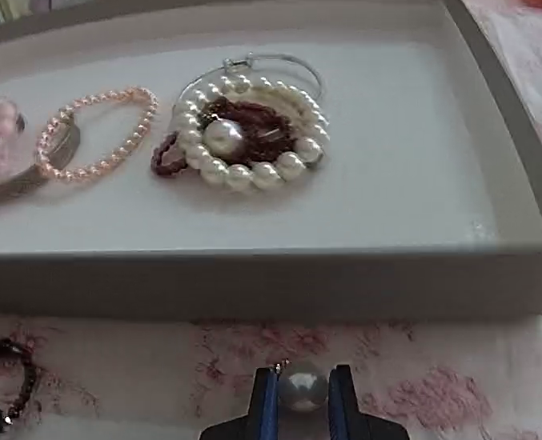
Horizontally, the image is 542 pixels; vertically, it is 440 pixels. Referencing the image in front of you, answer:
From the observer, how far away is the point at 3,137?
206mm

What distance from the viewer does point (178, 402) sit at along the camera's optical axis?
5.15 inches

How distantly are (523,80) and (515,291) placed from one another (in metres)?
0.156

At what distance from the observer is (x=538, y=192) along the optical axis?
0.480 ft

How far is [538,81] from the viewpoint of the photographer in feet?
0.747

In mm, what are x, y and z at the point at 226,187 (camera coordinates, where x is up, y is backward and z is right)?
(12, -186, -17)

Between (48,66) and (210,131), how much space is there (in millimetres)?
178

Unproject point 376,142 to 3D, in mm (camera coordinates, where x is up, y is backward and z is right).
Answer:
(32, -198, 43)

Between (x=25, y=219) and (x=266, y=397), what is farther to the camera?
(x=25, y=219)

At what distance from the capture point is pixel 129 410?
13.0cm

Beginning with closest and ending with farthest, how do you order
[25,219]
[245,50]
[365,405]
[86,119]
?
[365,405] → [25,219] → [86,119] → [245,50]

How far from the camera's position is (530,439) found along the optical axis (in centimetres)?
10.9

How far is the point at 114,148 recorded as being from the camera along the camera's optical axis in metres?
0.217

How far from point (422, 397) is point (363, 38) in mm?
206

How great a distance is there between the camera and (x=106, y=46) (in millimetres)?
291

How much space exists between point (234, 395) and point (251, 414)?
0.037 meters

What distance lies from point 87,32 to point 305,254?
252 millimetres

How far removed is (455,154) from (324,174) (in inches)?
2.15

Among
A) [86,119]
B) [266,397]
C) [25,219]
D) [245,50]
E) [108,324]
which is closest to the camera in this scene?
[266,397]

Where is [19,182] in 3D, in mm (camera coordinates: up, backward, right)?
(18, -193, -108)

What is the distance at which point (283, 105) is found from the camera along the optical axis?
0.671 feet

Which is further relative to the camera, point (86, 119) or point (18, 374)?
point (86, 119)

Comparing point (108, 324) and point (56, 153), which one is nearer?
point (108, 324)
